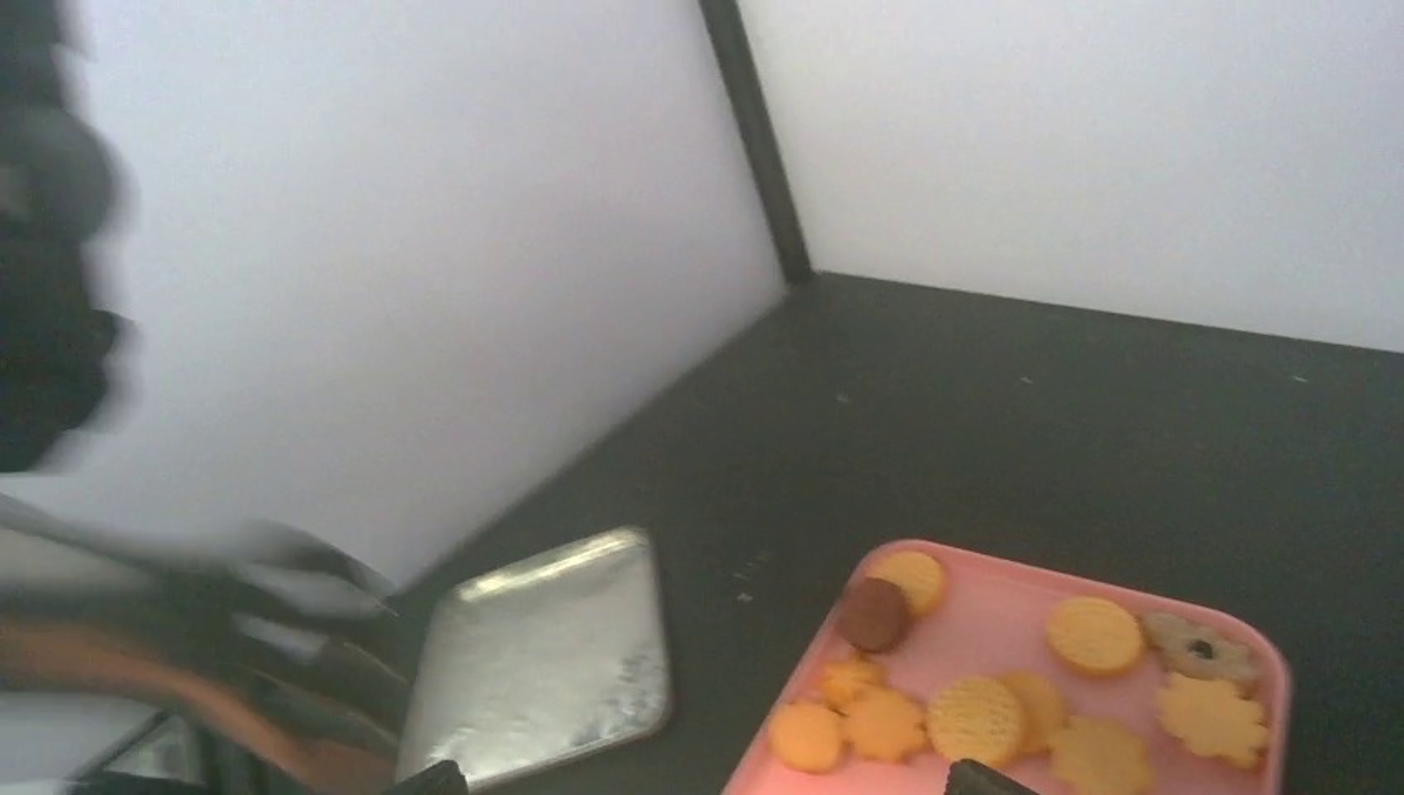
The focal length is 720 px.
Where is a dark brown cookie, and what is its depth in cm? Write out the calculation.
Location: (875, 611)
Edge pixels: (852, 643), (898, 586)
Span in the image = sqrt((898 - 852)^2 + (643 - 586)^2) = 73 px
Physical span: about 4.3 cm
Depth = focal length * physical span / span in the image = 720 * 4.3 / 73 = 42.4 cm
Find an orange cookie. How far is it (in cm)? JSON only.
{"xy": [1095, 628], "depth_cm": 37.9}
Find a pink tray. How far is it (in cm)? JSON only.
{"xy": [982, 636], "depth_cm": 40.9}
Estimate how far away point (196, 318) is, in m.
0.56
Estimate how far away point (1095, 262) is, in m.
0.63
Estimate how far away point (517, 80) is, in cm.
66.8
